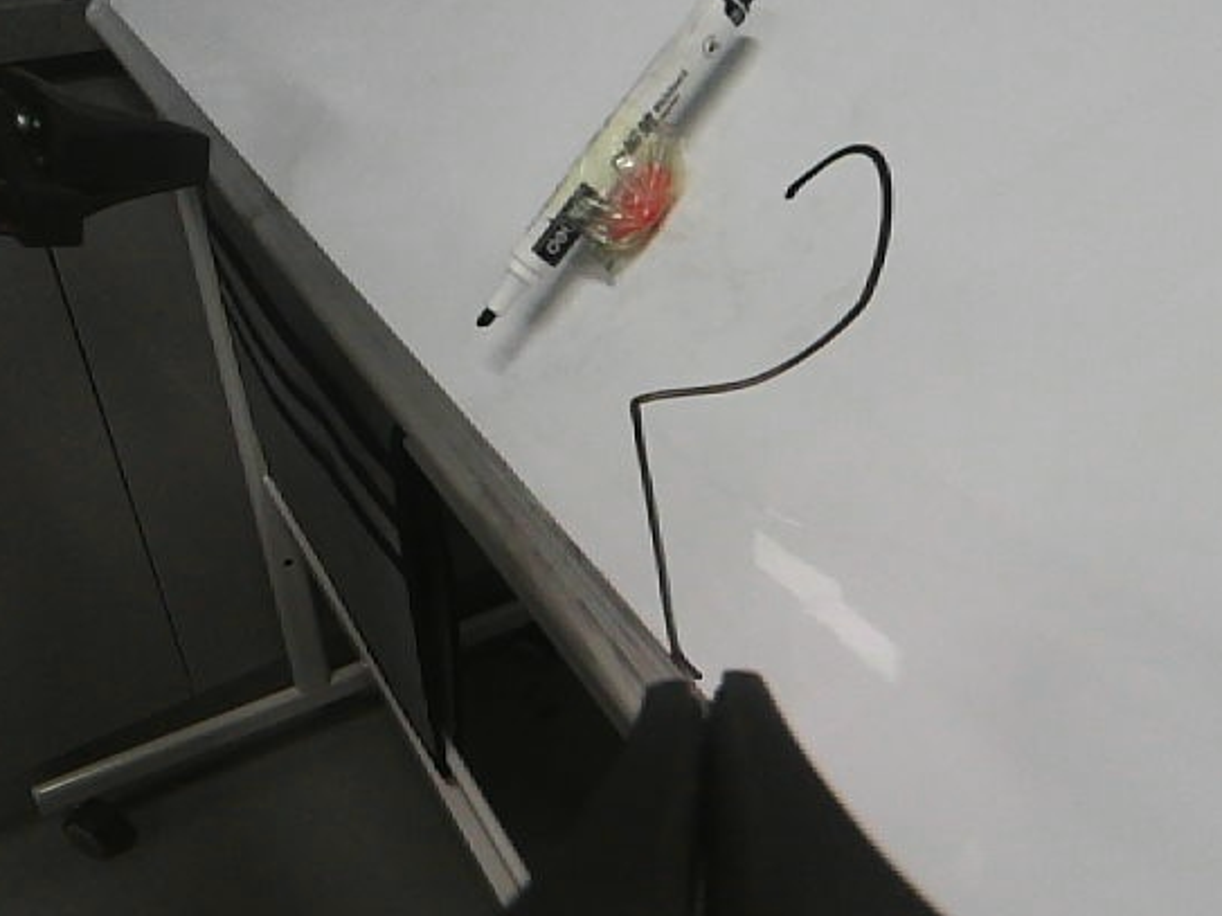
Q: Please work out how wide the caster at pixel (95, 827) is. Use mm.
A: 67 millimeters
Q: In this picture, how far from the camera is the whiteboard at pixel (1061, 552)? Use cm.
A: Roughly 24.4 centimeters from the viewpoint.
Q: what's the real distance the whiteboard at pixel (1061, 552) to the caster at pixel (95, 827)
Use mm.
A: Straight line: 1263 millimeters.
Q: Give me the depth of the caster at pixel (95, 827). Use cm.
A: The depth is 119.4 centimeters.
